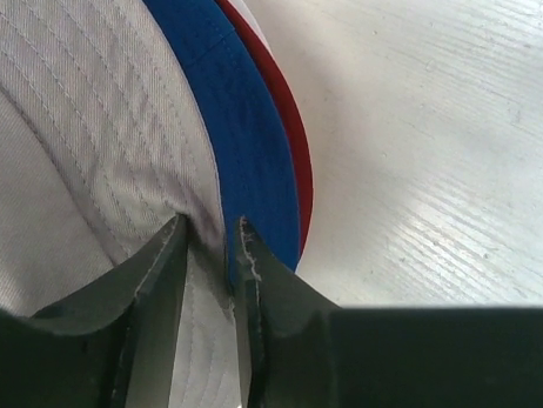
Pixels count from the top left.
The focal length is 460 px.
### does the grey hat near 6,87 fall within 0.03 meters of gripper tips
no

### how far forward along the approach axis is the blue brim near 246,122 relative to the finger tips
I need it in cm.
The blue brim near 246,122 is 3.6 centimeters ahead.

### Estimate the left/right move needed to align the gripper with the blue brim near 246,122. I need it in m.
For the blue brim near 246,122: 0.012 meters to the right.

